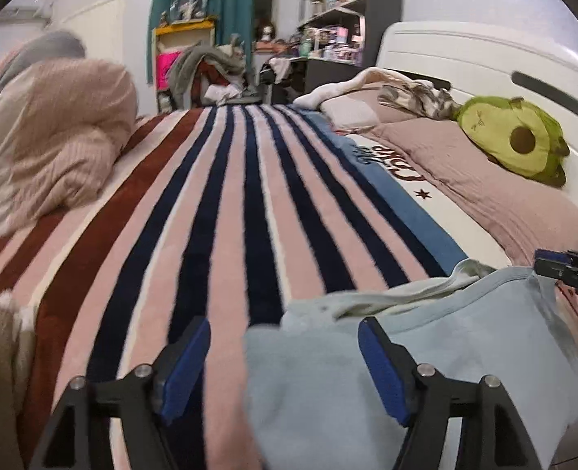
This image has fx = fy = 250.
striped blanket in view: yes
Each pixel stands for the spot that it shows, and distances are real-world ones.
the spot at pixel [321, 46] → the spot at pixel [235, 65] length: 74.3 centimetres
